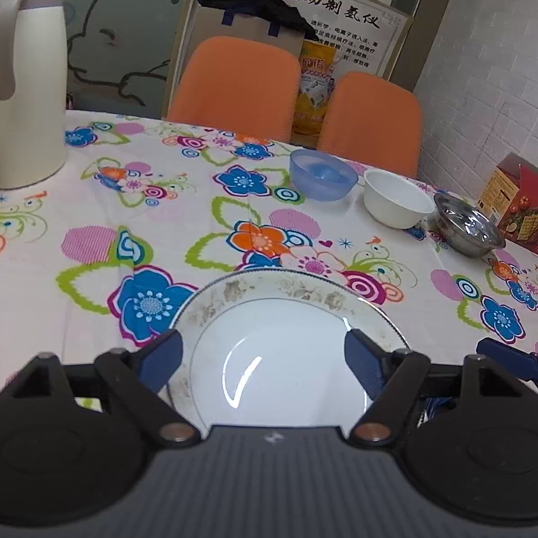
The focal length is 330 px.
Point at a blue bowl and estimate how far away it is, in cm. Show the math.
Pixel: (317, 179)
Edges: (290, 167), (352, 187)
Apparent size = √((352 - 290)² + (187 - 167)²) = 65 px
True size ≈ 8.8 cm
Depth = focal length × true size / apparent size = 330 × 8.8 / 65 = 44.7 cm
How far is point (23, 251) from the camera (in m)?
0.242
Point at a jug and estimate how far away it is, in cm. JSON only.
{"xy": [19, 72], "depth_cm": 22.1}
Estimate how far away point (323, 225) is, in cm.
41.3
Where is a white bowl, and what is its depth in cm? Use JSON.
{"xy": [401, 207], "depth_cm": 41.6}
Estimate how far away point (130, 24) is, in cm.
112.2
